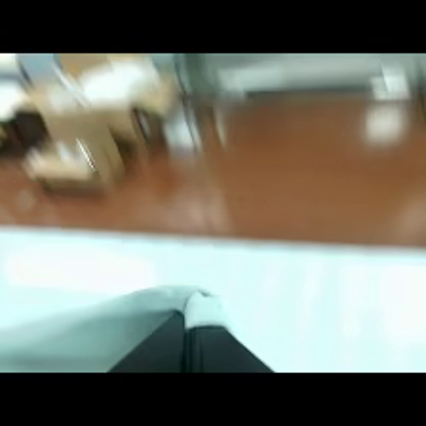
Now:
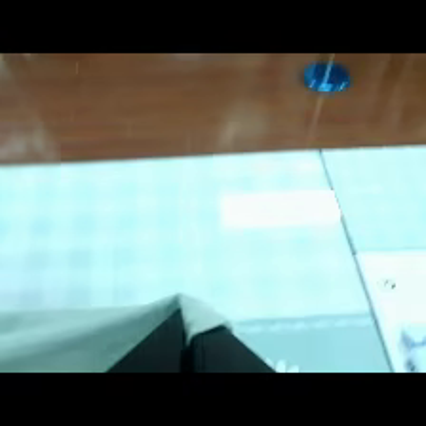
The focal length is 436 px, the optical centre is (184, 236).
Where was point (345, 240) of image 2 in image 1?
out of view
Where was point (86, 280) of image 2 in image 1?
hidden
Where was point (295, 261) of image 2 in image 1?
out of view
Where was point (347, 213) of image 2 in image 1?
out of view
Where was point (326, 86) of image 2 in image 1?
out of view
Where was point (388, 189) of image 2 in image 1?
out of view
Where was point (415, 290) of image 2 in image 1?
out of view
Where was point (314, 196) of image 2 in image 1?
out of view
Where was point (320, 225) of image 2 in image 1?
out of view
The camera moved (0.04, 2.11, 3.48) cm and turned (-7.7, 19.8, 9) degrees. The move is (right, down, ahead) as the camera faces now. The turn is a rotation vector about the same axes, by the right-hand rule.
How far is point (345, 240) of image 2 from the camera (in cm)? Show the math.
In image 1: out of view, so can't triangulate
Depth by eye ≈ 77.9 cm
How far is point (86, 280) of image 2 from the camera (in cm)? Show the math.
In image 1: hidden, so can't triangulate
Depth by eye ≈ 73.3 cm
